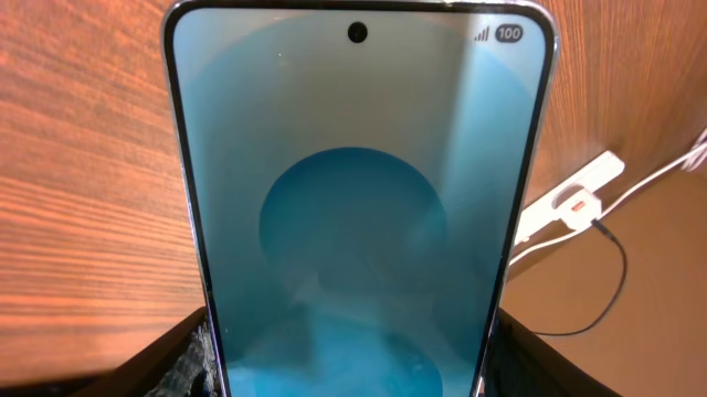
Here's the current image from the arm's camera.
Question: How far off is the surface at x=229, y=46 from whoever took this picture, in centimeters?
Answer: 6.4 cm.

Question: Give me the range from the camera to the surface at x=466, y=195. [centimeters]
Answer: 7.4 cm.

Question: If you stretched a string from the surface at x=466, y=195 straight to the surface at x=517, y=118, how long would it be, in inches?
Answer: 0.7 in.

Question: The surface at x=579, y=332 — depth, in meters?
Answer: 0.766 m.

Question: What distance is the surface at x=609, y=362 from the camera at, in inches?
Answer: 28.5 in.

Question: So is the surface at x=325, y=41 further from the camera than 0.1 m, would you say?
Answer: No.

